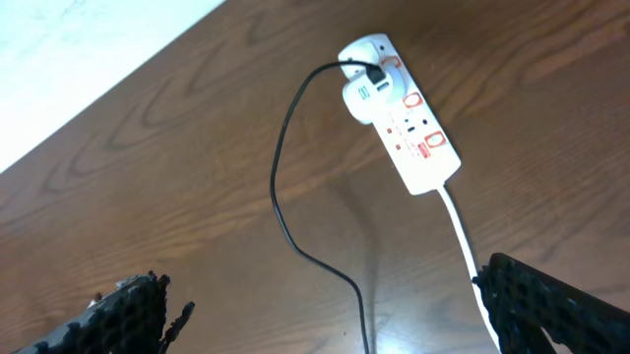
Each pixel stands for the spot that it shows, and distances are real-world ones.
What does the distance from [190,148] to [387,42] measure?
0.338 metres

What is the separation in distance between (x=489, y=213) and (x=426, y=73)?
0.184 meters

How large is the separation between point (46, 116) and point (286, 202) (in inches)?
20.31

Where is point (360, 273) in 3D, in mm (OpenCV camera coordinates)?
(61, 123, 401)

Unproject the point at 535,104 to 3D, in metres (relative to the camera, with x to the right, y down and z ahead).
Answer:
(0.249, -0.079, 0.351)

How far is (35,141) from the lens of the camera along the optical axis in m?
0.652

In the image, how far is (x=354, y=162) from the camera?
0.418 meters

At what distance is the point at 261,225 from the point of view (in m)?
0.458

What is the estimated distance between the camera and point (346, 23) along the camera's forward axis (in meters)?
0.442

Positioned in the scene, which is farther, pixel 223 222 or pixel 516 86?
pixel 223 222

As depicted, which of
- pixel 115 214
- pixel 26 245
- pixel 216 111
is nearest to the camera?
pixel 216 111

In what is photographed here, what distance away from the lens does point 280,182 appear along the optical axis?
45.4 cm

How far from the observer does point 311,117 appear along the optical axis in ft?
1.466

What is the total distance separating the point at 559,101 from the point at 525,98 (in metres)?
0.033

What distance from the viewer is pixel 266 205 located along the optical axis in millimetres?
458

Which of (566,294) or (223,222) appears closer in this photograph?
(566,294)

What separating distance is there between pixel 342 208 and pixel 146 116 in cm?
39.0

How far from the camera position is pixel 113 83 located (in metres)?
0.593

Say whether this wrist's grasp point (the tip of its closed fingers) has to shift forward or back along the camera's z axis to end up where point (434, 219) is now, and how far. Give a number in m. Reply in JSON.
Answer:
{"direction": "forward", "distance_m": 0.281}

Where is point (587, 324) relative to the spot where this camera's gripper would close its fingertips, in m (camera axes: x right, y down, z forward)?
(0.051, -0.007, -0.036)

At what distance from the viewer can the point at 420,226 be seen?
38.1cm

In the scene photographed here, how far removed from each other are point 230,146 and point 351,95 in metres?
0.215

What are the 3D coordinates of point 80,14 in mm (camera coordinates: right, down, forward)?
(-330, -230, 450)

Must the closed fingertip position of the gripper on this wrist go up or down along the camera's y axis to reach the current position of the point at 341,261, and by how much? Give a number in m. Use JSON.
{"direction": "down", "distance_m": 0.075}

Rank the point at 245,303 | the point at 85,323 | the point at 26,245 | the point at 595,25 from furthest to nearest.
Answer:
the point at 26,245
the point at 245,303
the point at 595,25
the point at 85,323

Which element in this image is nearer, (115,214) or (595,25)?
(595,25)

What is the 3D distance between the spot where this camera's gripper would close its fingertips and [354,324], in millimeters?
342
